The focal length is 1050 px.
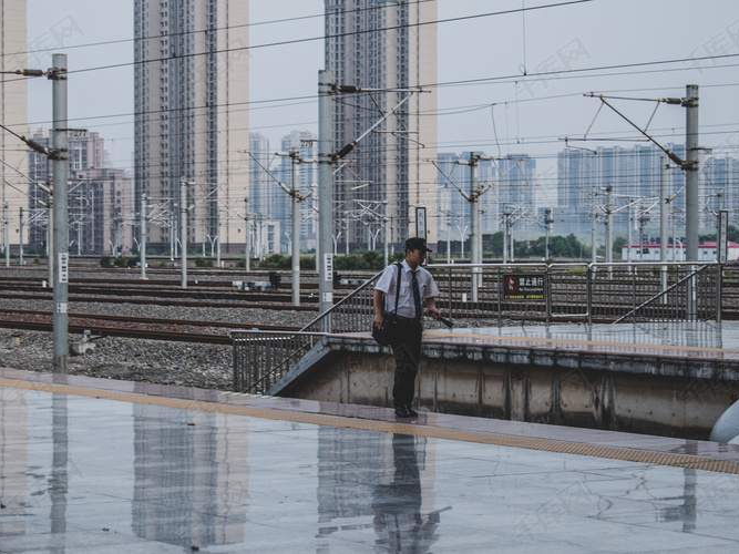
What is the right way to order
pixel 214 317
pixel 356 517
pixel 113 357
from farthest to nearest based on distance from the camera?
1. pixel 214 317
2. pixel 113 357
3. pixel 356 517

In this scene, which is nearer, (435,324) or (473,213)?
(435,324)

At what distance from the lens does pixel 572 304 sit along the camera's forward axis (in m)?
18.2

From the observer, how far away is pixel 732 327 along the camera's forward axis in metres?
17.8

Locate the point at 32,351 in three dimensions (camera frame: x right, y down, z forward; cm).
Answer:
(-773, 172, 2419)

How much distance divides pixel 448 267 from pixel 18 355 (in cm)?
1085

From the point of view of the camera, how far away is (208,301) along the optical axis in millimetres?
36290

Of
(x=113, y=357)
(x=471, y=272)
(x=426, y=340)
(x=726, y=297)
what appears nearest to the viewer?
(x=426, y=340)

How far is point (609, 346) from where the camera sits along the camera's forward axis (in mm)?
13635

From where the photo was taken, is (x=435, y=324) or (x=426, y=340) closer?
(x=426, y=340)

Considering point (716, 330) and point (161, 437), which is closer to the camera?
point (161, 437)

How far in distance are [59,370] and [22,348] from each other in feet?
23.2

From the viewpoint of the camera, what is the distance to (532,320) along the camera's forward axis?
18.8m

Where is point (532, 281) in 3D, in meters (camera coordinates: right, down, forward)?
(2.77, 0.09, 17.80)

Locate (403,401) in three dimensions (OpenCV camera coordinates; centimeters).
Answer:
(34, 123, 1035)

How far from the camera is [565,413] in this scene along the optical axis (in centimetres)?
1280

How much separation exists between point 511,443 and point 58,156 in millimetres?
12099

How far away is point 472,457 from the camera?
8.09 meters

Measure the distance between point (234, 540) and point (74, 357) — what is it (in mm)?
18474

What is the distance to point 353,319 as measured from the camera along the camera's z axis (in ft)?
57.8

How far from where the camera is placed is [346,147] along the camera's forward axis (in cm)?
2093

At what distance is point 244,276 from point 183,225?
13.8m

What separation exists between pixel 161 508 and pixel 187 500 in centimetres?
24
